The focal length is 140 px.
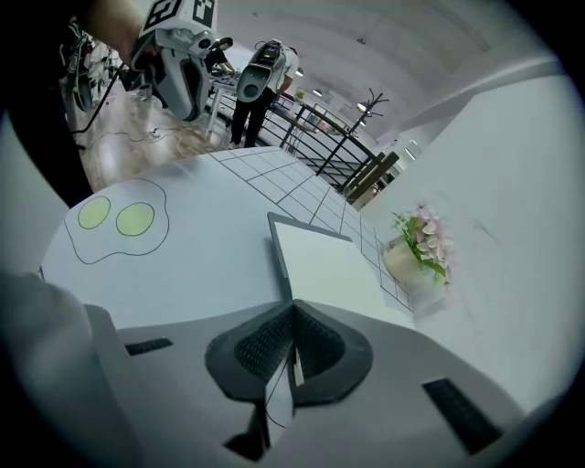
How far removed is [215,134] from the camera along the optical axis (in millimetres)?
1754

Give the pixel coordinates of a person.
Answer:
[284,67]

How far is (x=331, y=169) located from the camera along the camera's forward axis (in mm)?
2572

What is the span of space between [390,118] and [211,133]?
424.1cm

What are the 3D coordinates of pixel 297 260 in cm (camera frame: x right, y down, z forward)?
(0.3, 3.1, 15.0)

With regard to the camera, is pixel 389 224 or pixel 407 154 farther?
pixel 407 154

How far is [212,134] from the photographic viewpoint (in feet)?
5.60

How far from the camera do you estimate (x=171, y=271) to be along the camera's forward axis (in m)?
0.10

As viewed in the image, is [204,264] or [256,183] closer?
[204,264]

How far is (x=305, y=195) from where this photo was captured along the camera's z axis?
1.027 ft

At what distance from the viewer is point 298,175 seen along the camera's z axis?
1.172 ft

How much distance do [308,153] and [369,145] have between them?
2.40m

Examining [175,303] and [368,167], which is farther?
[368,167]

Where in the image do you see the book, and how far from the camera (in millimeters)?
[324,265], 162 millimeters

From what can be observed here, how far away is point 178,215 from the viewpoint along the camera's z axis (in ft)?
0.43

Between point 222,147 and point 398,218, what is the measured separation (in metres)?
2.19

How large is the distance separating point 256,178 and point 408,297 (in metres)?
0.49

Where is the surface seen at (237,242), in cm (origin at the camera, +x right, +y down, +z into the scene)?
(-6.9, 1.2, 15.5)

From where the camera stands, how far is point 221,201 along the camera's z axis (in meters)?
0.18
